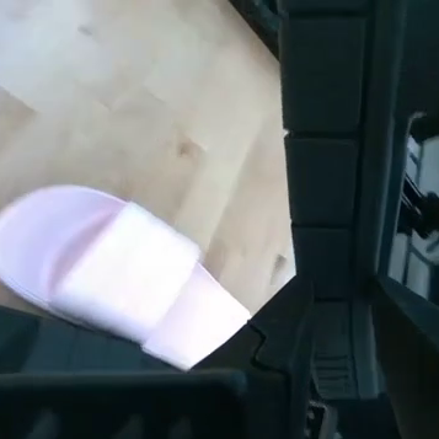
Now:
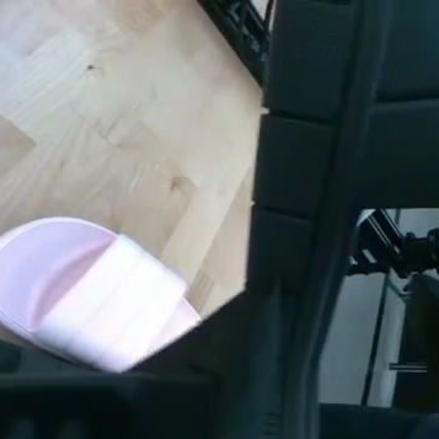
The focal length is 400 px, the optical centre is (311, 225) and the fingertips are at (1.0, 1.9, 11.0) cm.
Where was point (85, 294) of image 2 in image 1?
[98, 262]
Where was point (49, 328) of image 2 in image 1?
[65, 298]
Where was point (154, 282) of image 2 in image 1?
[167, 248]
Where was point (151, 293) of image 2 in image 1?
[165, 259]
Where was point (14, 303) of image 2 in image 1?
[28, 273]
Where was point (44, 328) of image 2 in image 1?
[61, 298]
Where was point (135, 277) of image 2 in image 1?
[147, 244]
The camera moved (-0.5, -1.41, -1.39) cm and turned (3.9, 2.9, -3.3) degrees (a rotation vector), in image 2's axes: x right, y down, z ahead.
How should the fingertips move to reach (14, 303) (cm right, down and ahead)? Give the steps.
Same point in image 1: (28, 273)
Lens distortion: small
Corrected for the turn = (28, 273) rotated by (-3.9, -2.9, 3.3) degrees = (-10, 285)
Parallax in x = -10 - 14 = -24 px
Pixels from centre = -10 - 311 = -321 px
Depth = (focal length × move right - pixels from centre × move ahead) / parallax = (400 × (-0.5) - (-321) × (-1.39)) / (-24) = (-200 - 446.19) / (-24) = -646.19 / (-24) = 26.9 cm
Right of the camera ≈ -20.3 cm
Down from the camera ≈ 5.3 cm
Offset = (right, down, depth) - fingertips = (-20.3, 5.3, 26.9) - (1.0, 1.9, 11.0) = (-21.3, 3.4, 15.9) cm
Would closing now pinch that exact spot? no
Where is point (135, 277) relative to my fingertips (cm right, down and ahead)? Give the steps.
Same point in image 1: (147, 244)
Lens distortion: small
Corrected for the turn = (147, 244) rotated by (-3.9, -2.9, 3.3) degrees = (120, 262)
Parallax in x = 120 - 135 = -15 px
Pixels from centre = 120 - 311 = -191 px
Depth = (focal length × move right - pixels from centre × move ahead) / parallax = (400 × (-0.5) - (-191) × (-1.39)) / (-15) = (-200 - 265.49) / (-15) = -465.49 / (-15) = 31.0 cm
Right of the camera = (x - centre x) × depth / focal length = (135 - 311) × 31.0 / 400 = -13.6 cm
Down from the camera = (y - centre y) × depth / focal length = (277 - 225) × 31.0 / 400 = 4.0 cm
Offset = (right, down, depth) - fingertips = (-13.6, 4.0, 31.0) - (1.0, 1.9, 11.0) = (-14.6, 2.1, 20.0) cm
Would closing now pinch that exact spot? no
